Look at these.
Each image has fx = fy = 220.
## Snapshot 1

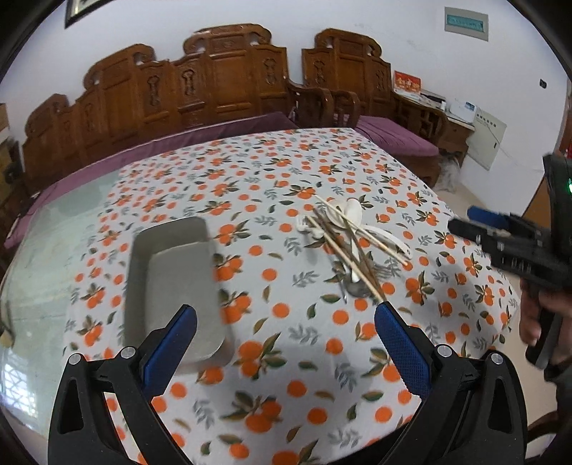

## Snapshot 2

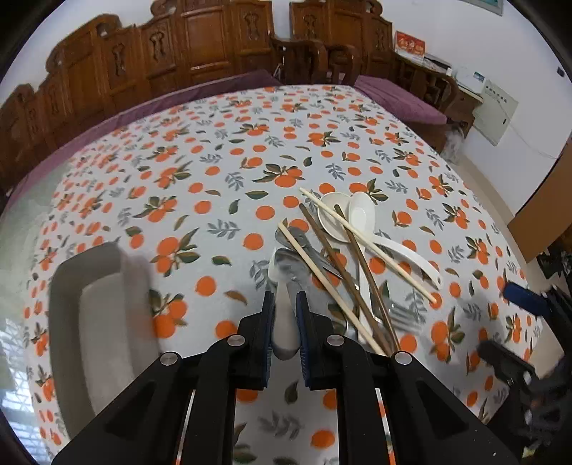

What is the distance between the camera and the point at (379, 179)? 11.6 inches, roughly.
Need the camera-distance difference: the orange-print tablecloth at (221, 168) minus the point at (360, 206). The orange-print tablecloth at (221, 168) sits 2.5 inches further back.
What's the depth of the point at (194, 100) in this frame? I'd estimate 28.4 inches.
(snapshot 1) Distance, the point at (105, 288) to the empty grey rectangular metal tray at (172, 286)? Around 5.6 inches, point to point.
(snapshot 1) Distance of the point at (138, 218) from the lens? Roughly 15.3 inches.
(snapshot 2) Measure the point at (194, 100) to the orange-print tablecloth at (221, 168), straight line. Estimated: 28.2 inches.
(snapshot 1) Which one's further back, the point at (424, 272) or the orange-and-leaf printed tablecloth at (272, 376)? The farther one is the point at (424, 272).
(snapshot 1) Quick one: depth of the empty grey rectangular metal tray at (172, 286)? The depth is 11.2 inches.
